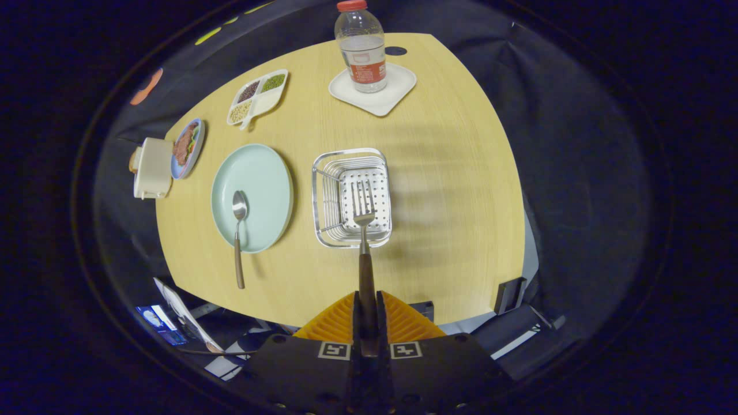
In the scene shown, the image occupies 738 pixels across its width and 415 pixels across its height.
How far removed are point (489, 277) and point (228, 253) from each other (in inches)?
19.52

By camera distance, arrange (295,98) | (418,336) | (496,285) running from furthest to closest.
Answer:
(295,98) > (496,285) > (418,336)

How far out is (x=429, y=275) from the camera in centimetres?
25.1

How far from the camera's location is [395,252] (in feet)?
0.842

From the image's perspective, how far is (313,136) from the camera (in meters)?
0.273

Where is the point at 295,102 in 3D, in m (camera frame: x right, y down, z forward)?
(-0.154, -0.242, 0.277)

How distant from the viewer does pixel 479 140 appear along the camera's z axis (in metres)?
0.245

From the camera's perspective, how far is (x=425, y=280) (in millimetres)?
251

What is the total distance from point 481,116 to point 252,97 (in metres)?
0.477

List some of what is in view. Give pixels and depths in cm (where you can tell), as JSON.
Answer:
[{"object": "white square tray", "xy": [377, 95], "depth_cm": 25.6}, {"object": "wire cutlery holder", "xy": [324, 195]}, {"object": "pale green plate", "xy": [266, 178], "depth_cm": 27.0}, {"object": "water bottle", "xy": [362, 48]}, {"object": "cream box", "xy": [153, 166]}, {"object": "spoon", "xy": [237, 231], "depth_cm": 25.7}]

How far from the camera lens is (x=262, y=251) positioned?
0.280 m

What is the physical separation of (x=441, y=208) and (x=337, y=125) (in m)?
0.220

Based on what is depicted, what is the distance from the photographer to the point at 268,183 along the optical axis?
27.0 cm

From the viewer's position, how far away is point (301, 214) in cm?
27.2

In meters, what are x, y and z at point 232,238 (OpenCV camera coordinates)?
(-0.267, 0.061, 0.269)

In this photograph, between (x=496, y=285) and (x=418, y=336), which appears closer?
(x=418, y=336)

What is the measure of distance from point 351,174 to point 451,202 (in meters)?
0.150

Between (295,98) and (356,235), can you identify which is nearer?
(356,235)
